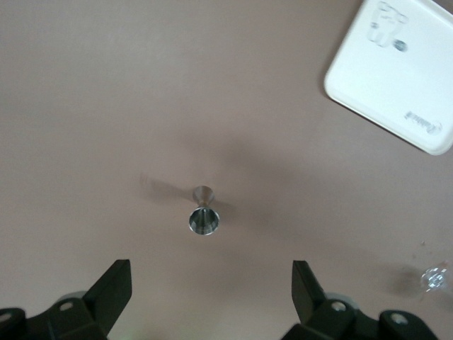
Moving straight along its axis, the tool tip reaches the level of the shiny metal jigger after twenty-eight centimetres.
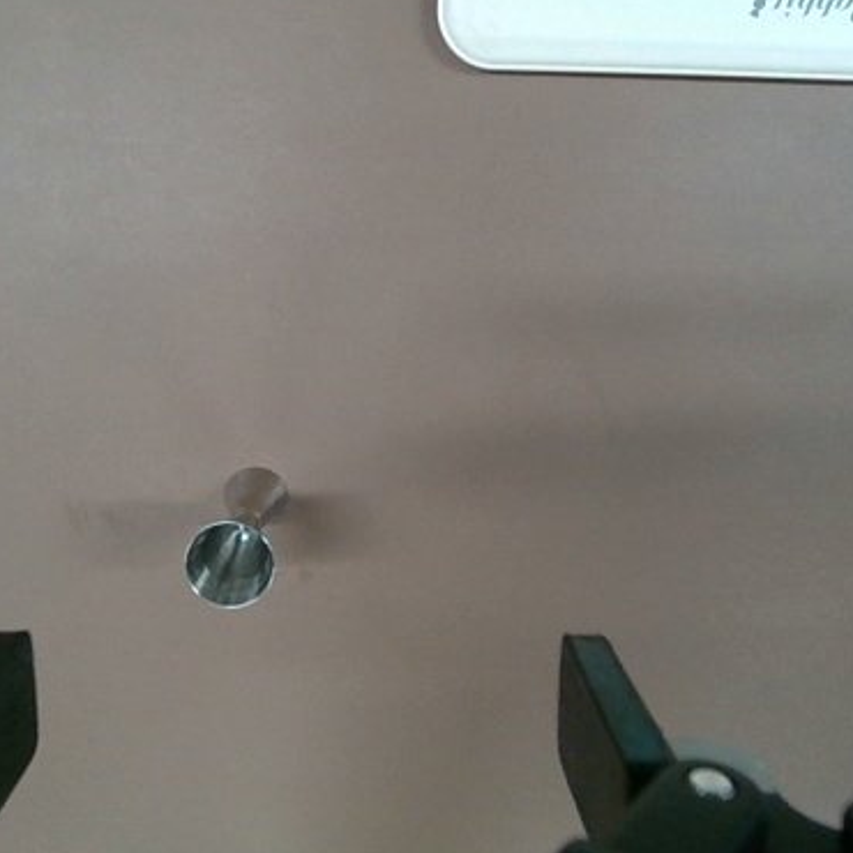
Moving straight along its axis, the tool tip reaches the level of the shiny metal jigger after thirty-one centimetres.
